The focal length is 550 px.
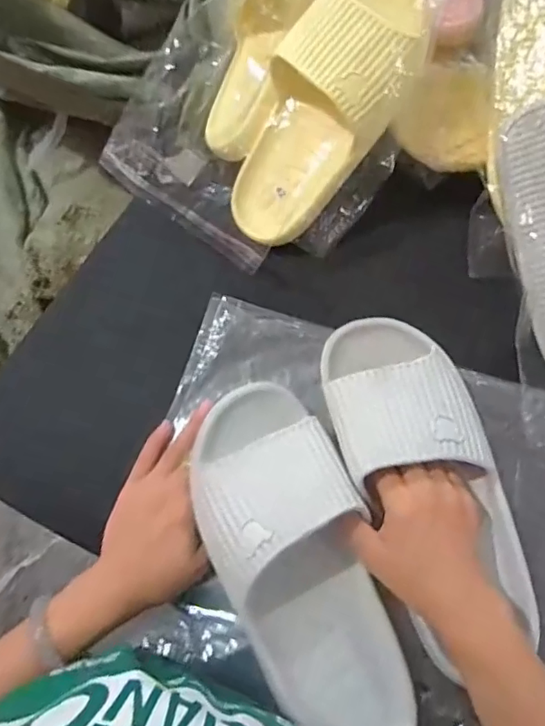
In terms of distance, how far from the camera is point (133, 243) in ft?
1.754

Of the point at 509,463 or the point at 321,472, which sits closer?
the point at 321,472

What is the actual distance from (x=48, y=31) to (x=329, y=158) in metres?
0.301

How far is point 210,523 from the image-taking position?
40.4 centimetres

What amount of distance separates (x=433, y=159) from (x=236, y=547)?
352mm

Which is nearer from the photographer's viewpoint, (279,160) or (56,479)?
(279,160)

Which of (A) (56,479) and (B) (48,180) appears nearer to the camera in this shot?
(A) (56,479)

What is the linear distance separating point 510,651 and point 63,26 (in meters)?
0.628

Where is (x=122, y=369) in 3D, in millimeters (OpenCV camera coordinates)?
(-149, 2, 574)

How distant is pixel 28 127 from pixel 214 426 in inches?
21.51

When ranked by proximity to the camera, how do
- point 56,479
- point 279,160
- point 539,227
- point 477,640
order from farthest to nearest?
1. point 56,479
2. point 279,160
3. point 539,227
4. point 477,640

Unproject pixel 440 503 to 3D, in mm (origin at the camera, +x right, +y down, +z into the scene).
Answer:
(118, 95, 383)

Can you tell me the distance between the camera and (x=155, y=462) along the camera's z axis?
0.459 metres

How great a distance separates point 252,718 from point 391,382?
0.733 feet

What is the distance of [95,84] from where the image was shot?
0.517m

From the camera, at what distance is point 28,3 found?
47.9cm

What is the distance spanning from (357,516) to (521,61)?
363mm

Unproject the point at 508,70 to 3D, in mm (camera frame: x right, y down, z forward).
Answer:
(185, -229, 387)

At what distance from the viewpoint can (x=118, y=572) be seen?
1.370 feet

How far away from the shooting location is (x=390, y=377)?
1.362 feet

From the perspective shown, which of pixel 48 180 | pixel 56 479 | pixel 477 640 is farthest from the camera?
pixel 48 180

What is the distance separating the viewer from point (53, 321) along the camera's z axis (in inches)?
20.38

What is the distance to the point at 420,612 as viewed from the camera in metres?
0.373
